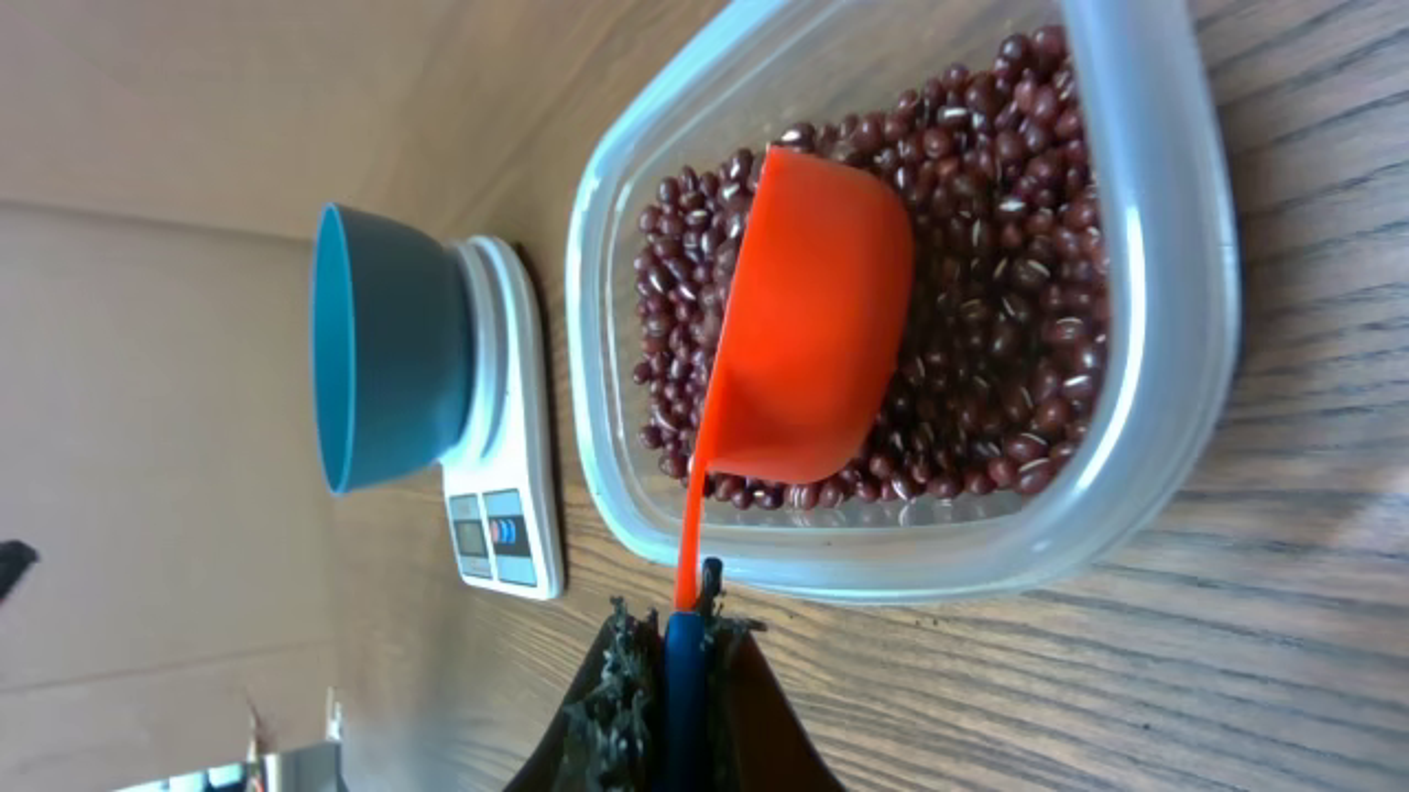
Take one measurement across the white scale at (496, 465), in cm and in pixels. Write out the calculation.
True size ≈ 21.5 cm
Edges: (478, 236), (507, 593)
Size in the image = √((507 - 478)² + (593 - 236)²) = 358 px
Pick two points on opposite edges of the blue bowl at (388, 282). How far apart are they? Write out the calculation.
True size ≈ 13.9 cm
Edges: (390, 221), (390, 478)
Size in the image = 478 - 221 = 257 px
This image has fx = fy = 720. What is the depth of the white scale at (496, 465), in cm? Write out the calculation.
Depth = focal length · true size / size in the image = 720 · 21.5 / 358 = 43.2 cm
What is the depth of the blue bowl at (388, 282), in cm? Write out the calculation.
Depth = focal length · true size / size in the image = 720 · 13.9 / 257 = 38.9 cm
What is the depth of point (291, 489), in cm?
109.6
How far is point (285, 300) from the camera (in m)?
1.083
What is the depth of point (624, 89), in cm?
34.2
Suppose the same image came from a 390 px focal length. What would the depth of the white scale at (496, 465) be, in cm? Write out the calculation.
Depth = focal length · true size / size in the image = 390 · 21.5 / 358 = 23.4 cm
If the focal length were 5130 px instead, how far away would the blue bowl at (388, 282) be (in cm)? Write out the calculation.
Depth = focal length · true size / size in the image = 5130 · 13.9 / 257 = 277.5 cm
